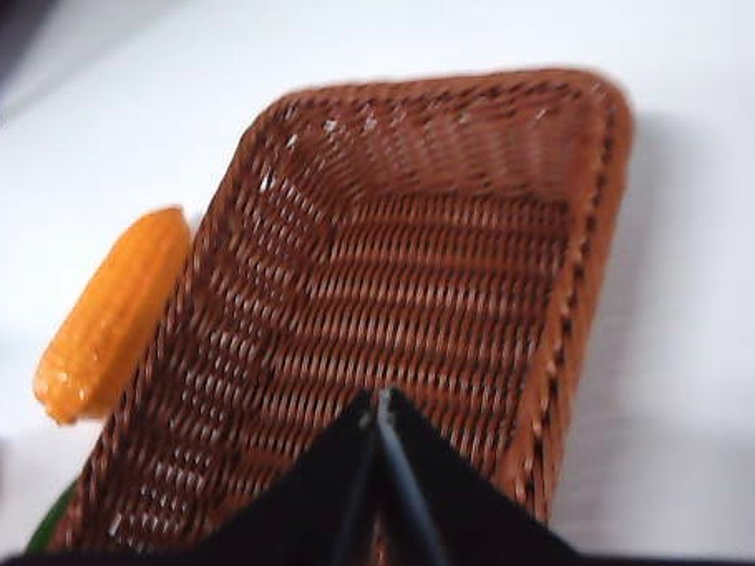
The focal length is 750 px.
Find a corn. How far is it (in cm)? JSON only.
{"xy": [88, 362], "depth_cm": 36.0}
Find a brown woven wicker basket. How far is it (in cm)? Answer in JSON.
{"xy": [405, 234], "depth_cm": 36.8}
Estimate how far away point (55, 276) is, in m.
0.490
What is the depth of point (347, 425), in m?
0.111
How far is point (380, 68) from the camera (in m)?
0.460
